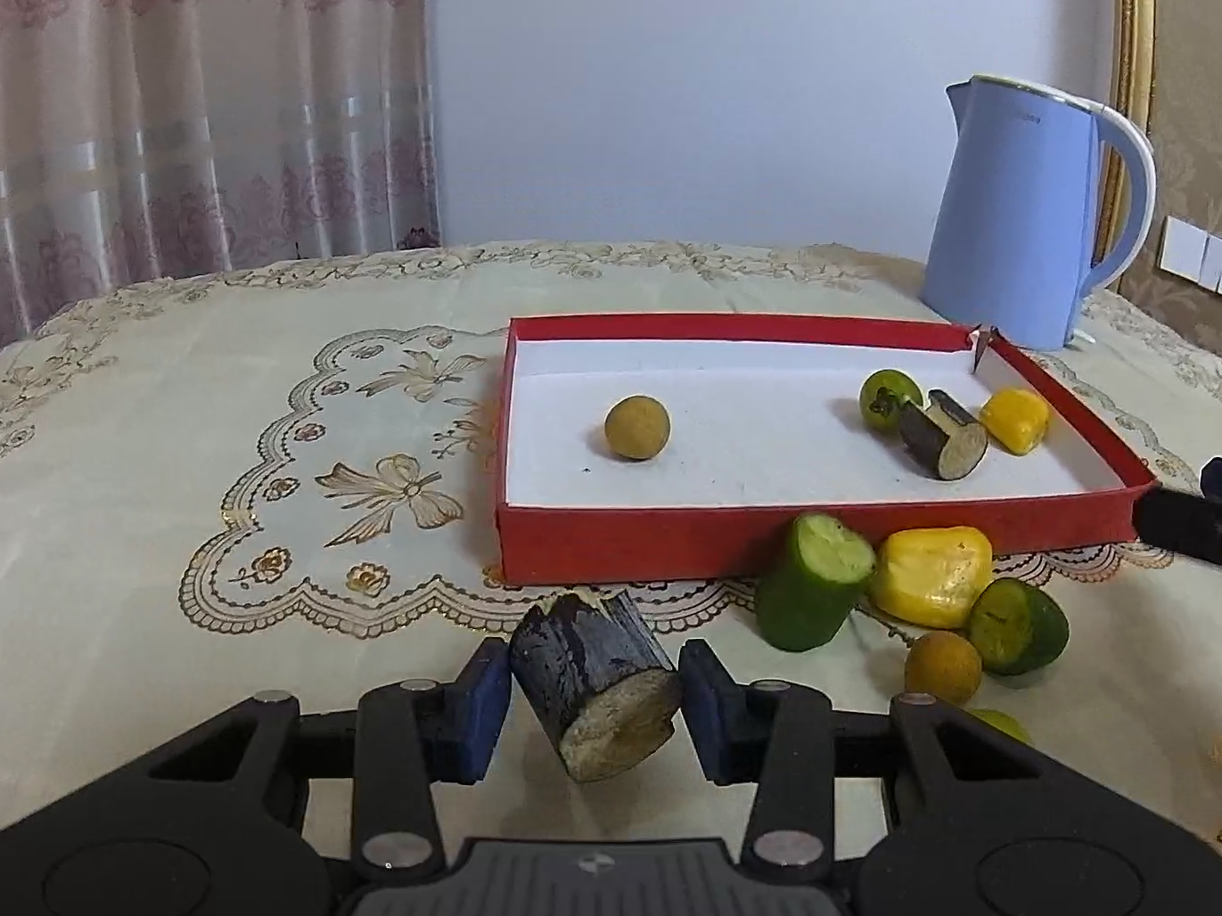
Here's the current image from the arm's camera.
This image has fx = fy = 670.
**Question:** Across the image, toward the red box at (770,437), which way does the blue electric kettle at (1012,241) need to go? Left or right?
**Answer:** left

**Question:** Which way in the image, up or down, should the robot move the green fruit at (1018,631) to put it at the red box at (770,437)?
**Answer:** up

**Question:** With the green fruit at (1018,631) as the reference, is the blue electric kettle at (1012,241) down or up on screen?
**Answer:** up

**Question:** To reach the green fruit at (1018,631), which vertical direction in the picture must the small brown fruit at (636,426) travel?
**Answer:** down

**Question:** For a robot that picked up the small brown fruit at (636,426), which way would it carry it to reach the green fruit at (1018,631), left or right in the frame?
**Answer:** right

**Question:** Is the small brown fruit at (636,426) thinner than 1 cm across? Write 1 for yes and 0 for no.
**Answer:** 0

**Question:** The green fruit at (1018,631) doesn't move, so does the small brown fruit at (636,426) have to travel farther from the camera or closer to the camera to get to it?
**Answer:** closer

